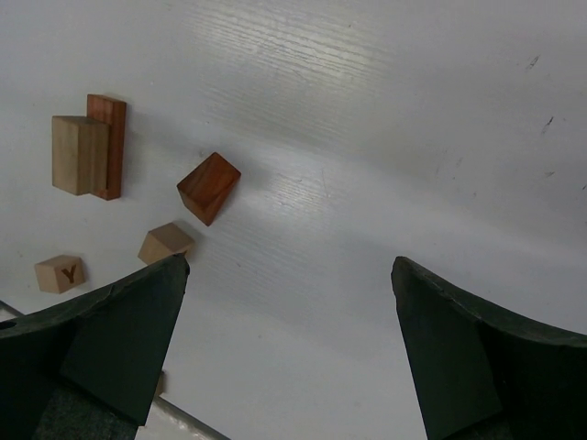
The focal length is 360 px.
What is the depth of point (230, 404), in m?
0.357
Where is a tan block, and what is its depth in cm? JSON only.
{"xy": [80, 137], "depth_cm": 27.9}
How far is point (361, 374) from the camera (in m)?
0.295
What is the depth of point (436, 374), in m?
0.100
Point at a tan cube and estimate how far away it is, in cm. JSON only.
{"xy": [60, 274], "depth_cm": 35.9}
